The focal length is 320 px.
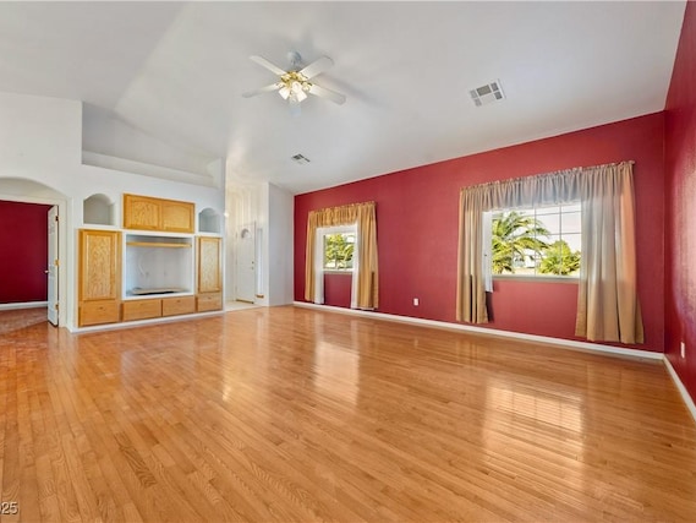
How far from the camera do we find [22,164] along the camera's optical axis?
442 cm

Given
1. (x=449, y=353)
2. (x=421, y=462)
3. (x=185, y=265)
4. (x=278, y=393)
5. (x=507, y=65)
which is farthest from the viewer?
(x=185, y=265)

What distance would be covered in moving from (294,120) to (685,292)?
15.9 feet

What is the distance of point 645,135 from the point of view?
3730 millimetres

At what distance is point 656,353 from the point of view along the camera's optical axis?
12.1ft

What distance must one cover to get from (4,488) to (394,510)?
73.4 inches

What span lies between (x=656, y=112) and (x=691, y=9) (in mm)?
1580

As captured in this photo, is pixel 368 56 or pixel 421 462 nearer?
pixel 421 462

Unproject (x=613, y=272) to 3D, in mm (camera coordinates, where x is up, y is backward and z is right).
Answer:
(-127, -3823, 3067)

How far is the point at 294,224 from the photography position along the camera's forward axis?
814cm

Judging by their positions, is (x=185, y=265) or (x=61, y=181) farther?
(x=185, y=265)

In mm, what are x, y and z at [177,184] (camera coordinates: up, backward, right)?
(1449, -5973, -3209)

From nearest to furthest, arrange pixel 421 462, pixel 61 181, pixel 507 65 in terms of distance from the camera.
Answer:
pixel 421 462 < pixel 507 65 < pixel 61 181

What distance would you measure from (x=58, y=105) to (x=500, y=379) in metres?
6.90

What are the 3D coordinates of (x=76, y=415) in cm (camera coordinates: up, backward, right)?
(-109, -223, -193)

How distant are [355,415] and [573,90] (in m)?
3.95

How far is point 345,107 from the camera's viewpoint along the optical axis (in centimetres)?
446

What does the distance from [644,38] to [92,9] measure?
16.8ft

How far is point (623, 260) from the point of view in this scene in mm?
3748

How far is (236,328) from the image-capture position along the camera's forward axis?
521 cm

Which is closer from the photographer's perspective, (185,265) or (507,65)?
(507,65)

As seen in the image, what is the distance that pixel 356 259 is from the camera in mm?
6511

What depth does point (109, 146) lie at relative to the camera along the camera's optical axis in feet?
18.4
